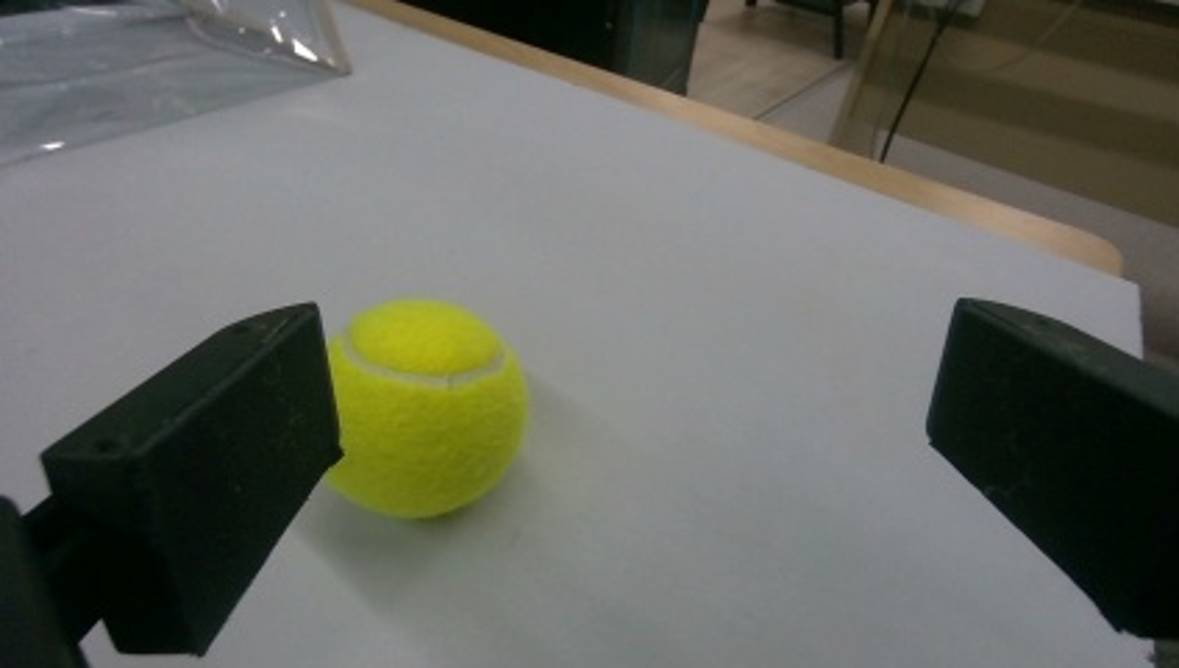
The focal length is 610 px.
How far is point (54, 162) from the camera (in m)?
0.343
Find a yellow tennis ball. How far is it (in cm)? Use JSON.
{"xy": [424, 410], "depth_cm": 15.8}
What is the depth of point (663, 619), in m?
0.175
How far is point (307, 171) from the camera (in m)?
0.359
